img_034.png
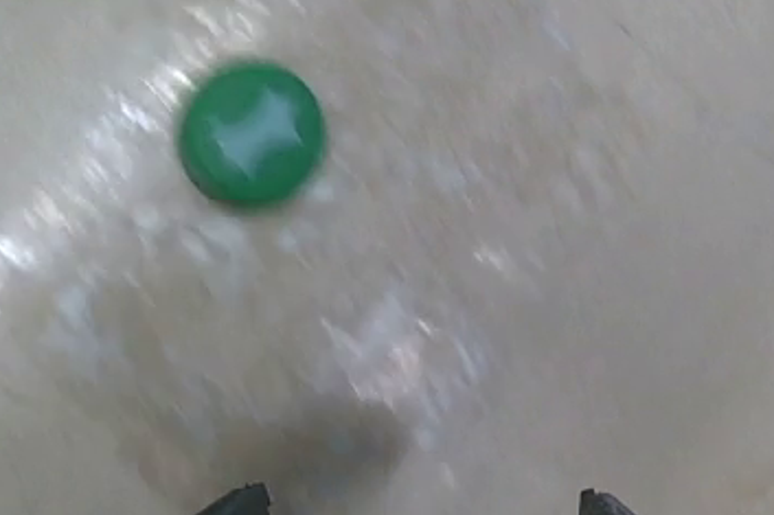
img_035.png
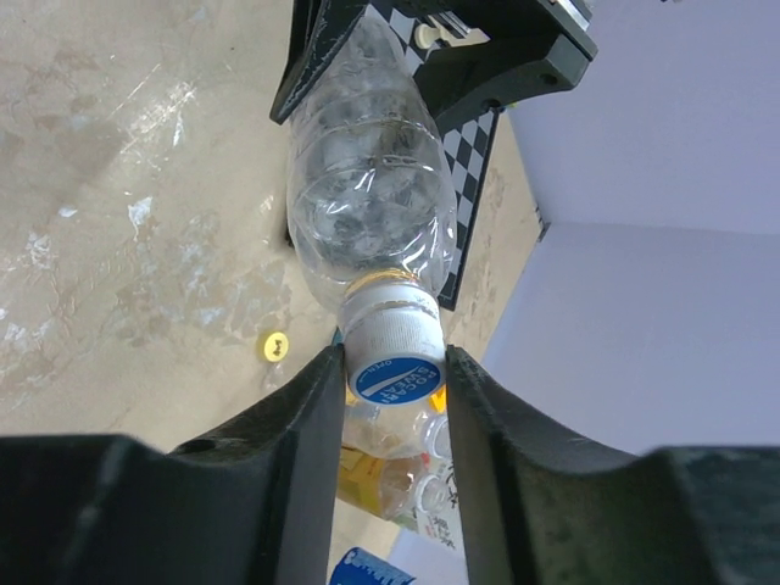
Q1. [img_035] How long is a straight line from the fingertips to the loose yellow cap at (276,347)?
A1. Around 13.2 inches.

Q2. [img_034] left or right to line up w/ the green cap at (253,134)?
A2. Left.

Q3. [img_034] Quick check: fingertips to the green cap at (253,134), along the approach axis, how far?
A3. Around 2.6 inches.

